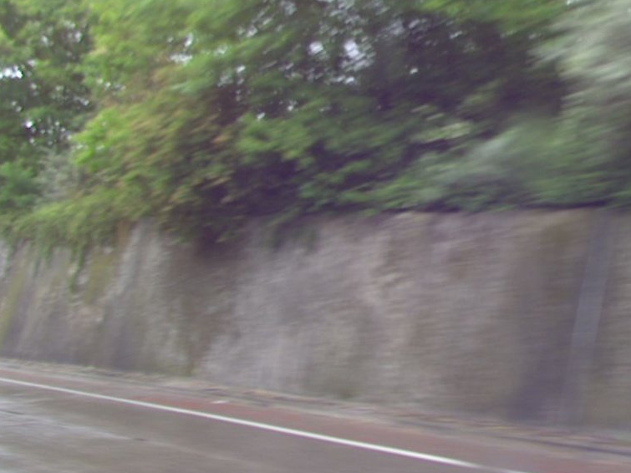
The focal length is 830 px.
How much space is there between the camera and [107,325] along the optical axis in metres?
18.7

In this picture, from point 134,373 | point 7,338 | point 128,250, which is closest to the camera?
point 134,373

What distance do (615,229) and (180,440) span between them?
9.68 meters

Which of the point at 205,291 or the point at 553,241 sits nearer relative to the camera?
the point at 553,241

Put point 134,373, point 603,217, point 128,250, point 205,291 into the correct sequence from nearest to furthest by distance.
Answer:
point 603,217 < point 205,291 < point 134,373 < point 128,250

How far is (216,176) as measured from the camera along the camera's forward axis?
46.6 ft

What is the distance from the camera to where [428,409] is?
32.6 feet

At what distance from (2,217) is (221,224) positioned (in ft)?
50.5

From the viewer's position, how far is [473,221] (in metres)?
10.2

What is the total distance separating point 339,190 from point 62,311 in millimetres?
10437

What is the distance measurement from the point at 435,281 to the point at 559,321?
84.3 inches

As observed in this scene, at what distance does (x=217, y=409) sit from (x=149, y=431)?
481 centimetres

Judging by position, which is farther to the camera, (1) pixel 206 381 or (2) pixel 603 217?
(1) pixel 206 381

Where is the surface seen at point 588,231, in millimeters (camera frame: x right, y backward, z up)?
(2934, -8670, 74)

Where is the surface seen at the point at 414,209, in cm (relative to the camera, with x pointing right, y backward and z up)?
(136, -1134, 37)

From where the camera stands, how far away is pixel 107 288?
63.4 ft

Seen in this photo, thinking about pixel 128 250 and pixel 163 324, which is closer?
pixel 163 324

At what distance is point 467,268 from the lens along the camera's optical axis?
10092mm

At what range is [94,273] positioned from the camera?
792 inches

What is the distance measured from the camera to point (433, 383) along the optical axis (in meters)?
9.95

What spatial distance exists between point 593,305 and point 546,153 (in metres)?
2.36

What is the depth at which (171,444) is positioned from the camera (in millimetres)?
15738

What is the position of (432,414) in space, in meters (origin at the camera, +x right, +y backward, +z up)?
(1.40, -9.82, -2.07)
